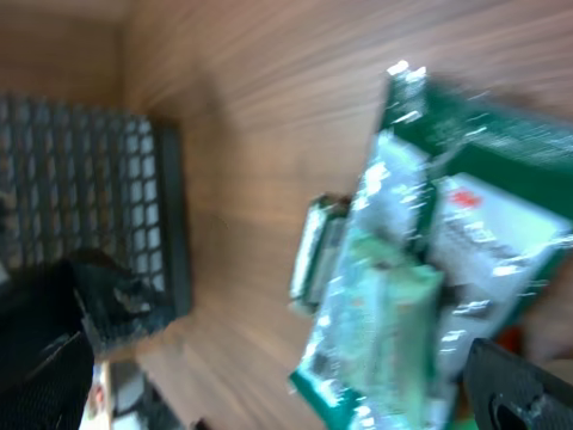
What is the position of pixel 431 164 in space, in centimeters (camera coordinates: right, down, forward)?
(8.7, -3.0, 23.3)

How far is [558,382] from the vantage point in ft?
0.23

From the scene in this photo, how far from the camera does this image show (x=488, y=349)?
0.09 meters

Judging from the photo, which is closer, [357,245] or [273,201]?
[357,245]

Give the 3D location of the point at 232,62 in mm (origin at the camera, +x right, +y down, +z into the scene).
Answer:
(-65, -181, 458)

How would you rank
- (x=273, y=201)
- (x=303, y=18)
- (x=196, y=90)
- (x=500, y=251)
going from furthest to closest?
(x=196, y=90) > (x=273, y=201) > (x=303, y=18) > (x=500, y=251)

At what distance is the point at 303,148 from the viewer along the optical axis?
366mm

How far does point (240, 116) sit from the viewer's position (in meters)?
0.45

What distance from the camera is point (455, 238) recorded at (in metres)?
0.22

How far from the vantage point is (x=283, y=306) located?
0.41 m

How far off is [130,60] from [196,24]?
1.066 feet

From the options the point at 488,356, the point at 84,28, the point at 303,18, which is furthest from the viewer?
the point at 84,28

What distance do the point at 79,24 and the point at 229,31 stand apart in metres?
0.54

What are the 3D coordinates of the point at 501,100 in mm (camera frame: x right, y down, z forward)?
(123, -65, 221)

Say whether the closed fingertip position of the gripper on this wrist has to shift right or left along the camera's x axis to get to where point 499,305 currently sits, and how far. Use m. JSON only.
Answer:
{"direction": "right", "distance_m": 0.115}

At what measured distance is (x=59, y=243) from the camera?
503 millimetres

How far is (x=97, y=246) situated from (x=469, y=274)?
48.9 cm

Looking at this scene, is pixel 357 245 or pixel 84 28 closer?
pixel 357 245

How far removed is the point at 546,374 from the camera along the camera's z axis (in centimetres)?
7.3

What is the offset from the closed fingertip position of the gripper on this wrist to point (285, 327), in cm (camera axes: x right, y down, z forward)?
(0.1, 8.6, 32.0)

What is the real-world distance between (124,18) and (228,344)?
27.37 inches

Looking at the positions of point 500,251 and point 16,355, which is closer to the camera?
point 500,251

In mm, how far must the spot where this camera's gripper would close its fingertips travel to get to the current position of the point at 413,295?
156

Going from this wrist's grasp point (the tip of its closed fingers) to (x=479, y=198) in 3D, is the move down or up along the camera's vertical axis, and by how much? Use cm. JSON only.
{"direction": "up", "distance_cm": 4.3}

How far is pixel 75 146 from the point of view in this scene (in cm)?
51.4

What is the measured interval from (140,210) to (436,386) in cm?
47.0
